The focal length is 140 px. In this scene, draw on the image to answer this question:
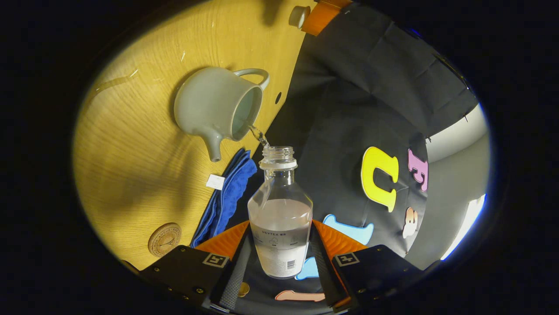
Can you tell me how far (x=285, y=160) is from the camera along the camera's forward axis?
0.344 ft

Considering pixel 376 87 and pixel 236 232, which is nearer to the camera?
pixel 236 232

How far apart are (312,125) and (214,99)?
523 mm

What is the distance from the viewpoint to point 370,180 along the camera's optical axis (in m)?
0.48

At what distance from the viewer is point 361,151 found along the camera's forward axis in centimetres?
52.7

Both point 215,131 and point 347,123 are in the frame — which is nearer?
point 215,131

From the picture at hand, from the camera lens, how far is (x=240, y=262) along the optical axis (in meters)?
0.07

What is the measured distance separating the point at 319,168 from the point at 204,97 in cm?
46.7

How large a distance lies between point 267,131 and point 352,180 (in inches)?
15.41

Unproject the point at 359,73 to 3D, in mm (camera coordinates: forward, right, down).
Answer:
(491, 404, -508)

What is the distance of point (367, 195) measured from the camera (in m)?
0.45

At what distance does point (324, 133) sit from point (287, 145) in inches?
6.70

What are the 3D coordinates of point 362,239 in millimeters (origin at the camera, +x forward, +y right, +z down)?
(409, 335, 366)

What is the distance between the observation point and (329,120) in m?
0.54

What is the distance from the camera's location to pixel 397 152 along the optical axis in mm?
549

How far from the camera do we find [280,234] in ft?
0.30

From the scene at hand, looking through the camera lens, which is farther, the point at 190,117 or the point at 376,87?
the point at 376,87

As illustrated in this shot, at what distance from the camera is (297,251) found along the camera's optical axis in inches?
3.97

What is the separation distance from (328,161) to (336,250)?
45.4cm

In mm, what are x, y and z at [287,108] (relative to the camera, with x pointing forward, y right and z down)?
(563, 27, -259)

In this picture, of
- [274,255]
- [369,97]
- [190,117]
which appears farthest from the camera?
[369,97]

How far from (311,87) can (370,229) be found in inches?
29.93

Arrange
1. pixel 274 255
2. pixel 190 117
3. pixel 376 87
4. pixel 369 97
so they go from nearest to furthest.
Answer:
pixel 190 117, pixel 274 255, pixel 376 87, pixel 369 97
